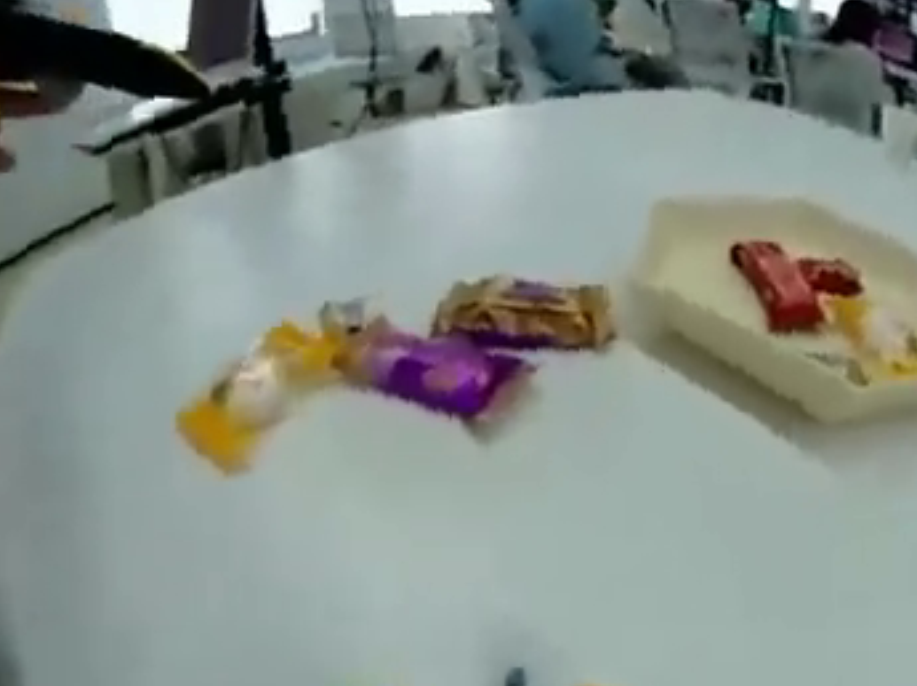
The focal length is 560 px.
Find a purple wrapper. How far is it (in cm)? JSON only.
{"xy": [437, 373], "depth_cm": 22.3}
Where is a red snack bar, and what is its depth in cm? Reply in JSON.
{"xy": [793, 307], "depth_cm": 25.3}
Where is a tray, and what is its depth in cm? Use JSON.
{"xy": [687, 240], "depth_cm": 31.7}
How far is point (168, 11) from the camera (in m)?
2.64
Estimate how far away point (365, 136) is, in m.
0.63
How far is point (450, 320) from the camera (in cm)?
25.4
